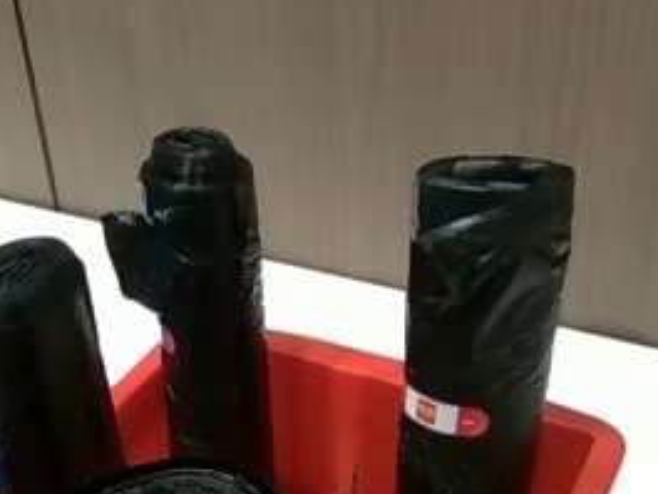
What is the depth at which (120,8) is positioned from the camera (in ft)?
1.815

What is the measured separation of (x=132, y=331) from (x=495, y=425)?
0.272m

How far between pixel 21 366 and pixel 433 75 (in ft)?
0.974

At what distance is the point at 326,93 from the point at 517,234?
0.255 m

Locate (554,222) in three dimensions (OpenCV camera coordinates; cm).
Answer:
(6.2, -0.6, 28.8)

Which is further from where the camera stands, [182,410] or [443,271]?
[182,410]

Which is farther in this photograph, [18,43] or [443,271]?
[18,43]

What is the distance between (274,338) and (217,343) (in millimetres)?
47

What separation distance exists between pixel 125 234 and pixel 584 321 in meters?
0.276

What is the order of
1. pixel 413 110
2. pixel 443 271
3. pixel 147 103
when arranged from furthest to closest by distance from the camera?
pixel 147 103 > pixel 413 110 > pixel 443 271

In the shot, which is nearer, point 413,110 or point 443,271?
point 443,271

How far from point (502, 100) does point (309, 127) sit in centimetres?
10.6

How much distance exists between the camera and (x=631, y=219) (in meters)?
0.480

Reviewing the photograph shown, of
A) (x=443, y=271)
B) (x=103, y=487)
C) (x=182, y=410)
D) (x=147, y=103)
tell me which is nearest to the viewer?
(x=103, y=487)

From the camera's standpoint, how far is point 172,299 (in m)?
0.334

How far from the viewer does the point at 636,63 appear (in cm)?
44.7

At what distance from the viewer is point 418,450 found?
31.8 cm

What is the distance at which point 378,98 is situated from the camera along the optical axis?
50.9 centimetres

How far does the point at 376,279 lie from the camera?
56.2cm

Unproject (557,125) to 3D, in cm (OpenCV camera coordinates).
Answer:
(10.3, -5.5, 47.5)

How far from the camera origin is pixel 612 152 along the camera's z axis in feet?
1.543

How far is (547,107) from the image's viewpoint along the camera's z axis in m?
0.473

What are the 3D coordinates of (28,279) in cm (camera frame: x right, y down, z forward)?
(-7.9, 0.8, 24.9)
